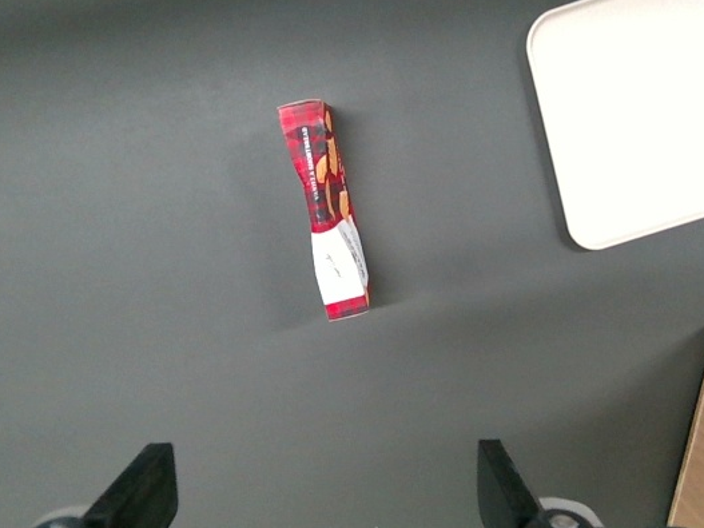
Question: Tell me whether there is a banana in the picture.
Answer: No, there isn't.

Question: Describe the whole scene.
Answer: A narrow red plaid snack packet with a white section lies on a plain grey surface. Part of a pale, rounded-corner tray is at the upper right, and a bit of a light brown object shows at the lower right edge. Two black gripper fingers reach in from the bottom.

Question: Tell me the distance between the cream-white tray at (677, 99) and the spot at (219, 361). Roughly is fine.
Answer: about 599 millimetres

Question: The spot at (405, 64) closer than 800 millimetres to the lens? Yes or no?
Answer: yes

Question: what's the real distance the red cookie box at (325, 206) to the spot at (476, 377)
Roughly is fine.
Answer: about 291 millimetres

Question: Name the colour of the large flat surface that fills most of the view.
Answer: Dark grey

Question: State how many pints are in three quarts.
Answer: Three quarts is six pints.

